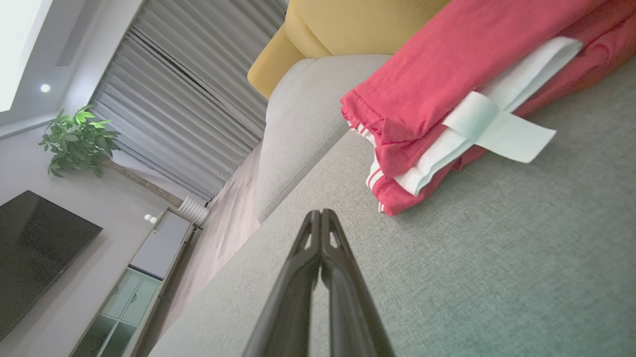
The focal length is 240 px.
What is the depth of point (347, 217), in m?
0.243
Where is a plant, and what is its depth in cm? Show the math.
Position in the image: (79, 139)
Edges: (78, 109), (79, 170)
Apparent size = sqrt((79 - 78)**2 + (170 - 109)**2) = 61 px
Real size ~ 68.1 cm
Depth = focal length * real size / apparent size = 240 * 68.1 / 61 = 267.9 cm
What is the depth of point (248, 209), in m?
1.987
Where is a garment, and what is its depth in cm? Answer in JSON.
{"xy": [446, 84], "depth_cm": 16.5}
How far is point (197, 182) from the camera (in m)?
3.886
